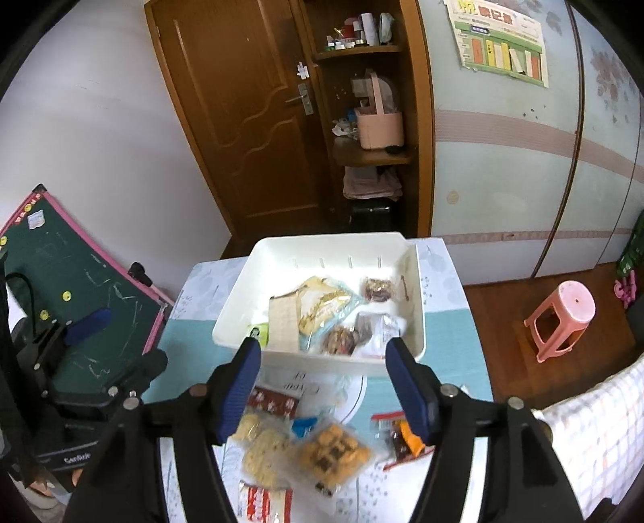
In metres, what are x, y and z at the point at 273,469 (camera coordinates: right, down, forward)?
(-0.066, 0.256, 0.248)

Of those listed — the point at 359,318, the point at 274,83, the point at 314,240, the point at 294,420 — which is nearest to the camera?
the point at 294,420

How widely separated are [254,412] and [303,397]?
8.0cm

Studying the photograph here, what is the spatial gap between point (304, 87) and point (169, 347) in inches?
52.58

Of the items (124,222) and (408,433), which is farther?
(124,222)

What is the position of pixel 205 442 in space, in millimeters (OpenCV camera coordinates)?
(-35, 49, 54)

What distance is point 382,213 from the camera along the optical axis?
1.154m

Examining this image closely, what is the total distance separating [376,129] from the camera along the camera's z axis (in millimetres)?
796

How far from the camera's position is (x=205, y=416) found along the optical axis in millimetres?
66

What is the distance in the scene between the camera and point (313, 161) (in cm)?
138.8

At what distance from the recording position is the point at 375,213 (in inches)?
45.72

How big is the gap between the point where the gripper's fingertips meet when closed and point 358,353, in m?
0.222

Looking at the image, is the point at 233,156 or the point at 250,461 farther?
the point at 233,156

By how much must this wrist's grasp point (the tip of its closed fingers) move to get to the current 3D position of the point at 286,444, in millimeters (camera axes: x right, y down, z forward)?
(-49, 184, 137)

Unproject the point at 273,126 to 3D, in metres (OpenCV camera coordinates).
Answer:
(-0.287, -0.879, 1.224)

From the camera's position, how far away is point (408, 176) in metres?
0.900

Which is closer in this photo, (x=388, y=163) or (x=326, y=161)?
(x=388, y=163)

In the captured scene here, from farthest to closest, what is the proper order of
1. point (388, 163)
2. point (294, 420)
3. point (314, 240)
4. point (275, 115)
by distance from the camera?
point (275, 115) → point (388, 163) → point (314, 240) → point (294, 420)

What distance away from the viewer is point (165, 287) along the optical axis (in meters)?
1.124

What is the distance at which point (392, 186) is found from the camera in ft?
3.593

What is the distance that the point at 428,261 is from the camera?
48.6cm

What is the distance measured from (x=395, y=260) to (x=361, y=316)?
0.509ft

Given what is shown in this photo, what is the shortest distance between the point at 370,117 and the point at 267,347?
843mm

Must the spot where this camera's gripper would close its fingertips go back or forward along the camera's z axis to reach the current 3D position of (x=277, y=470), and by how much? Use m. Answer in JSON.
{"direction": "forward", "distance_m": 0.095}

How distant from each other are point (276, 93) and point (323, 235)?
114.6cm

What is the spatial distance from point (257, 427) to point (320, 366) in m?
0.133

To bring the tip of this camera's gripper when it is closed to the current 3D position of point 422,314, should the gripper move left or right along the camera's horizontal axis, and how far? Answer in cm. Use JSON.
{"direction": "right", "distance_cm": 13.2}
